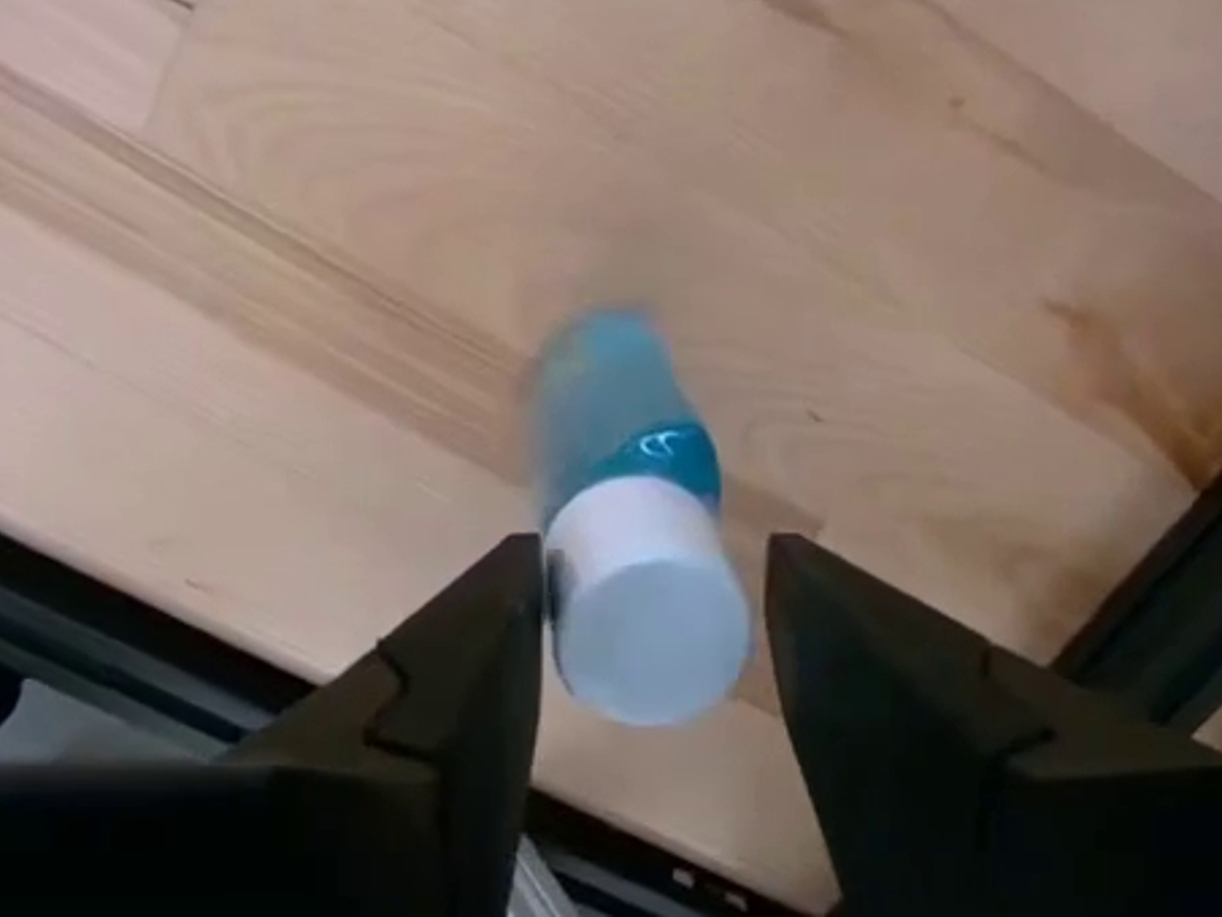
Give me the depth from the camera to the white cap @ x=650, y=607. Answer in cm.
9.2 centimetres

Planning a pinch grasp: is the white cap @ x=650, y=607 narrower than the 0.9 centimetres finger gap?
no

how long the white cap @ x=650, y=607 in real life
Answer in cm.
2.8 centimetres

